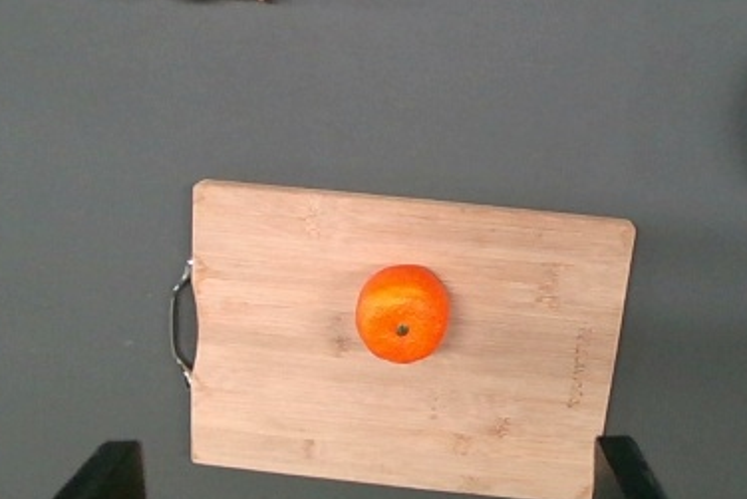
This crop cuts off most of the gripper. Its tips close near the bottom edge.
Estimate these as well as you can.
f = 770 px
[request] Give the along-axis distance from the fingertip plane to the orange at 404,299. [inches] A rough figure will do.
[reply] 14in
